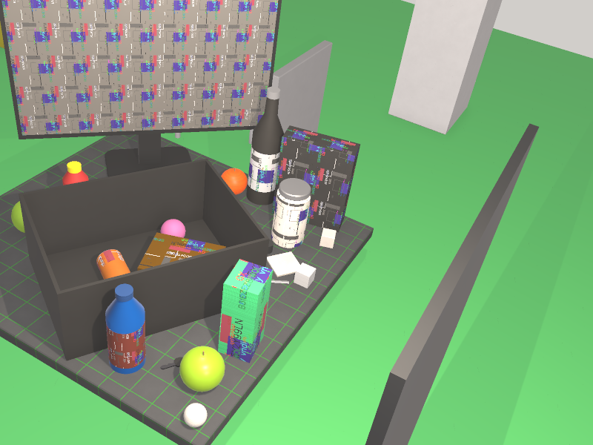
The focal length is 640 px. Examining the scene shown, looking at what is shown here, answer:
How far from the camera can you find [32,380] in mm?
2045

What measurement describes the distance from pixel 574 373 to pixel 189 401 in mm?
1754

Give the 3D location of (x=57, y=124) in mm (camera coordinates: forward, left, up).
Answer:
(1520, 567, 231)

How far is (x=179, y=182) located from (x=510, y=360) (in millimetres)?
1545

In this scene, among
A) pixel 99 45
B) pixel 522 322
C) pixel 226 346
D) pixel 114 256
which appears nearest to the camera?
pixel 226 346

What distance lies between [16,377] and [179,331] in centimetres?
106.8

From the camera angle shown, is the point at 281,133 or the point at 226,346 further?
the point at 281,133

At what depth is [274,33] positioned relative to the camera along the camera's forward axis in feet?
5.051

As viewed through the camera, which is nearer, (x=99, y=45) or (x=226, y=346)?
(x=226, y=346)

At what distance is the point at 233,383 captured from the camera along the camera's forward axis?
3.856ft

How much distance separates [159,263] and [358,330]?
124.3 cm

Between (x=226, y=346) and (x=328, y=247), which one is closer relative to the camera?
(x=226, y=346)

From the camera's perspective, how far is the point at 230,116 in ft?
5.399

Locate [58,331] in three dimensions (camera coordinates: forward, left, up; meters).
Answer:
(1.179, 0.439, -0.201)

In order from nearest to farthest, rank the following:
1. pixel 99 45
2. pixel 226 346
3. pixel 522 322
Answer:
1. pixel 226 346
2. pixel 99 45
3. pixel 522 322

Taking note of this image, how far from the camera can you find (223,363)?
1.140 metres

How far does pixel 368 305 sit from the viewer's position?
2512mm

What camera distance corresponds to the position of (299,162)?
1.482 m

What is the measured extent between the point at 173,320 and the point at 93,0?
0.703 metres

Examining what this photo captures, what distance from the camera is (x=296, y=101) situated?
115.18 inches

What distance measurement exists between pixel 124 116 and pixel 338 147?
20.89 inches

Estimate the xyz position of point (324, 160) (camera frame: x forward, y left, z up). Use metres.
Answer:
(1.460, -0.063, 0.141)

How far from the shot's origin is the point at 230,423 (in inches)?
79.36
